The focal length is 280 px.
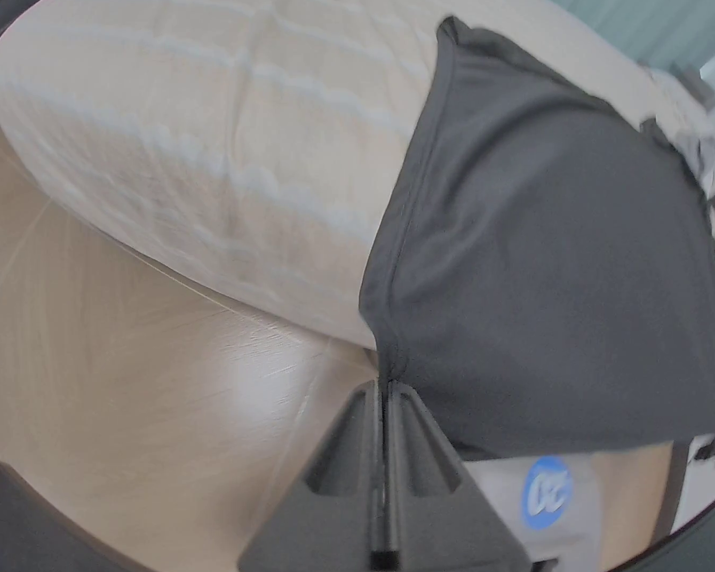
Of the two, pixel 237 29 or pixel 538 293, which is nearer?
pixel 538 293

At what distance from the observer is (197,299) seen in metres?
0.502

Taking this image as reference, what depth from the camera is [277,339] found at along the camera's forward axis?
52.0cm

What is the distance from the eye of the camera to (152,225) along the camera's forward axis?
0.730ft

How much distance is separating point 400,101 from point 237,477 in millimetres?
581

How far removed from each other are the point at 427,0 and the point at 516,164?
314 mm

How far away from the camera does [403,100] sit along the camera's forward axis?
166 mm

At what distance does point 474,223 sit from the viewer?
135 mm

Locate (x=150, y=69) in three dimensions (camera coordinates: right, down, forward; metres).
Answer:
(-0.152, -0.146, 0.134)

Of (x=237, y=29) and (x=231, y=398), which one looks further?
(x=231, y=398)

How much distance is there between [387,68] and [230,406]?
1.784 feet

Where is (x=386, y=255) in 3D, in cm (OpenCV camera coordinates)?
(1.4, -1.5, 13.3)

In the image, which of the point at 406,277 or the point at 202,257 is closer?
the point at 406,277

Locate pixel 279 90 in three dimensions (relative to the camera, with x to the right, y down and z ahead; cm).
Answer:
(-5.2, -12.3, 14.8)

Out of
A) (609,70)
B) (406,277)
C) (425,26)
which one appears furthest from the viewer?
(609,70)

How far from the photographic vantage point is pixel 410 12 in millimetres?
217

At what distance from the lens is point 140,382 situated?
0.438m

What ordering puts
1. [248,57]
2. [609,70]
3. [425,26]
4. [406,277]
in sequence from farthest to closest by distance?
[609,70]
[425,26]
[248,57]
[406,277]

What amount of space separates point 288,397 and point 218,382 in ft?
0.427

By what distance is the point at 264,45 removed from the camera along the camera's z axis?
0.510 ft

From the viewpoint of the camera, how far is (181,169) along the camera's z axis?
15.0cm

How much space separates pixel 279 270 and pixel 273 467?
41.6cm

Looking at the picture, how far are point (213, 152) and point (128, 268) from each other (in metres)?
0.530
